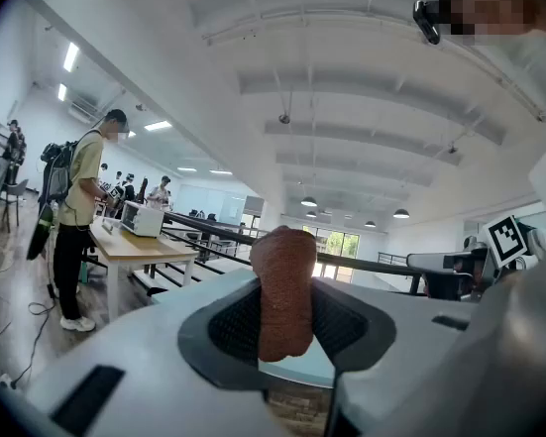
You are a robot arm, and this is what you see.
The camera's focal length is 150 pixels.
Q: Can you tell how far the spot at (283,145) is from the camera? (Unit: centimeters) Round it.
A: Roughly 433 centimeters from the viewpoint.
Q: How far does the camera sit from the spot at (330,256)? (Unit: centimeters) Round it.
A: Depth: 117 centimeters.
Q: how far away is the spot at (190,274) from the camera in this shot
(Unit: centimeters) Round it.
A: Looks like 131 centimeters.
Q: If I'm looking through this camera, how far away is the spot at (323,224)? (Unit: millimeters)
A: It's roughly 6544 millimeters from the lens.
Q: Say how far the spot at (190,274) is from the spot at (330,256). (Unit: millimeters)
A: 1279 millimeters
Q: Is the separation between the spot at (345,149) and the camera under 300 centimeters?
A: No.
